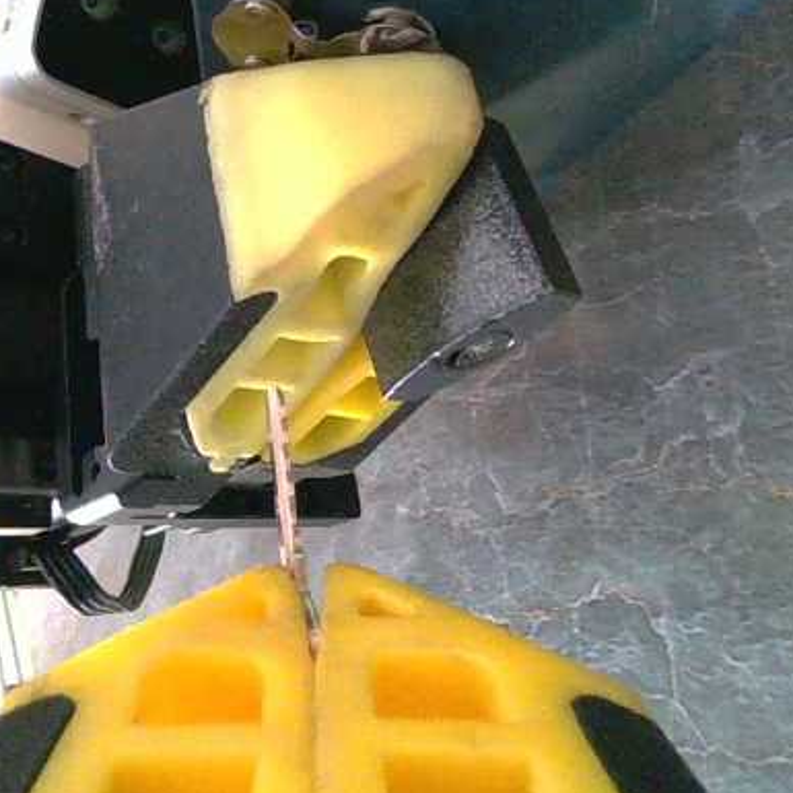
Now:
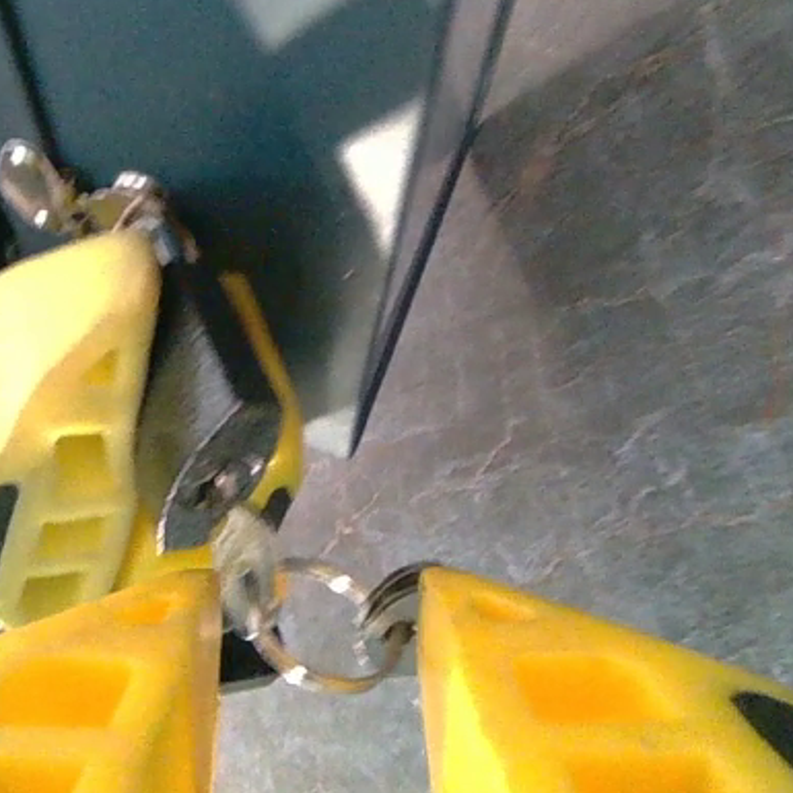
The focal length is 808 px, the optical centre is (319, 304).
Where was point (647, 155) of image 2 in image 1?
[769, 41]
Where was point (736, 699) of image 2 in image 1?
on the gripper
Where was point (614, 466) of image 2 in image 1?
[649, 404]
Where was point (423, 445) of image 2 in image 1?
hidden
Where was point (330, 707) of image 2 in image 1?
hidden
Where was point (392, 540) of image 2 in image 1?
hidden
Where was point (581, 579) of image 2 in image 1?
[582, 523]
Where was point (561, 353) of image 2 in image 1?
[607, 265]
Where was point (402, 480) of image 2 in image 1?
hidden
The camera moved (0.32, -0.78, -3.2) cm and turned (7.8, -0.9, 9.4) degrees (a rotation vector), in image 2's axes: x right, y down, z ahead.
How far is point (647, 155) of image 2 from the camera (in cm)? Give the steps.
Match in image 1: (769, 41)
Lens distortion: small
With the camera's turn undone = (769, 41) rotated by (-7.8, 0.9, -9.4) degrees = (729, 88)
Shift in x = 729 − 647 = 82 px
Pixels from centre = 729 − 319 = 410 px
Depth = (focal length × move right − pixels from centre × move ahead) / shift = (808 × 0.32 − 410 × (-3.2)) / 82 = (258.56 − (-1312)) / 82 = 1570.56 / 82 = 19.2 cm
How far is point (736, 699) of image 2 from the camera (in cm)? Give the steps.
Match in image 1: it moves with the camera, so can't triangulate
Estimated depth ≈ 6.3 cm
